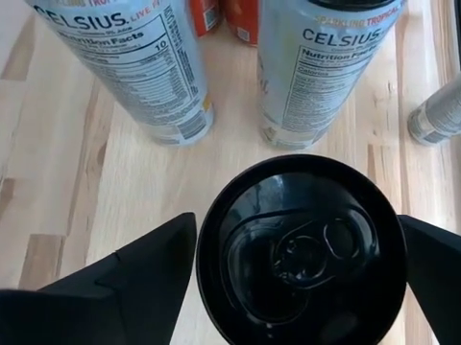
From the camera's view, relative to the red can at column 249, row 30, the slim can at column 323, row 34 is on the right.
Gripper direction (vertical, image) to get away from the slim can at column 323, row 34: down.
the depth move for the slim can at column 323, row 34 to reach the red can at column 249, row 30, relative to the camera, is farther
